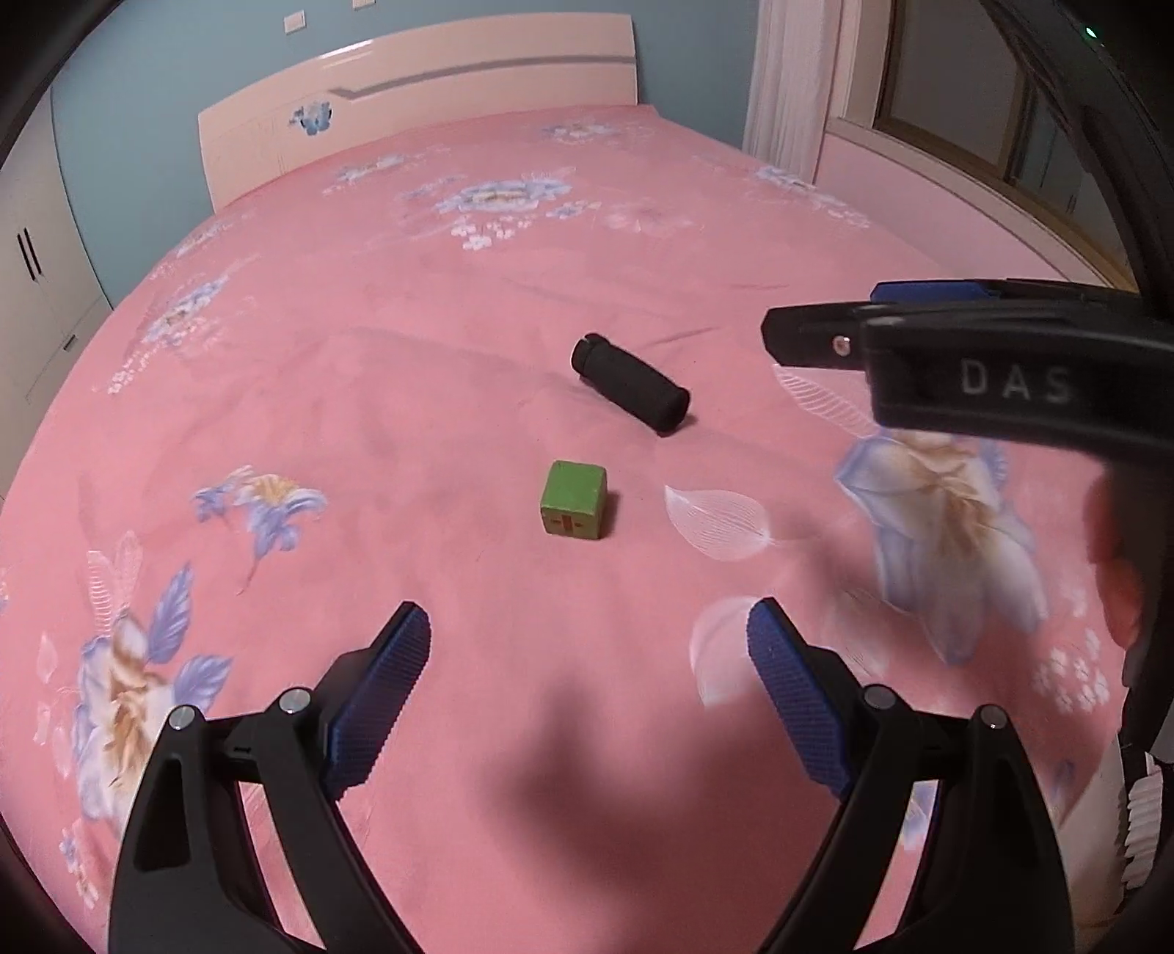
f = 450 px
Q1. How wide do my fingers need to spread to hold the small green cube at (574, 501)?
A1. I'd say 33 mm.

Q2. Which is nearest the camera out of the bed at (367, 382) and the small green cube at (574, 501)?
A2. The nearer one is the small green cube.

